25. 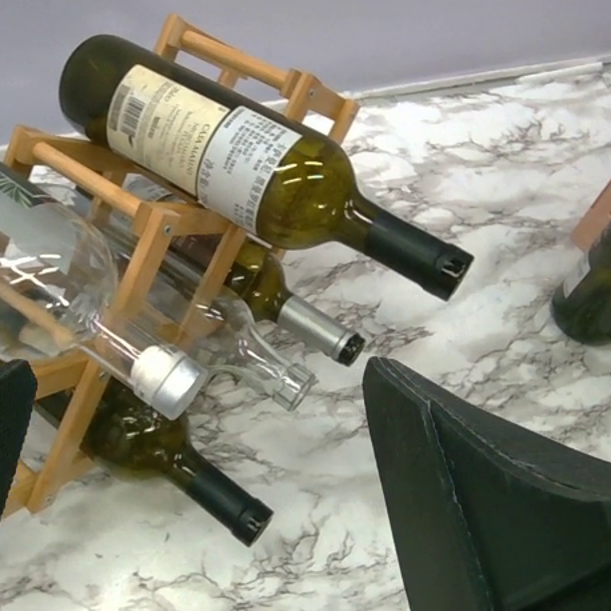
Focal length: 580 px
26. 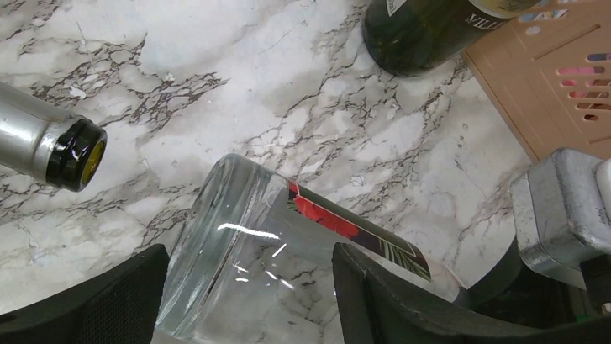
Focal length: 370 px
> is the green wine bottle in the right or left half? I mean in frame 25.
left
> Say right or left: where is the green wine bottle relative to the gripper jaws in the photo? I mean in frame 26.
right
